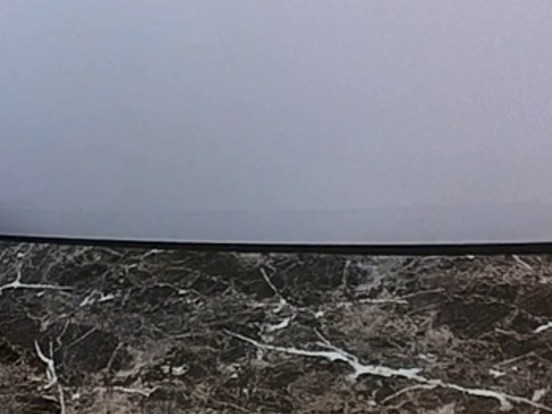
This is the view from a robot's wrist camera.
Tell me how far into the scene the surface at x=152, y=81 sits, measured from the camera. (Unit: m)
Around 0.547 m.

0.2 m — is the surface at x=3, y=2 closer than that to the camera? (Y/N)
N

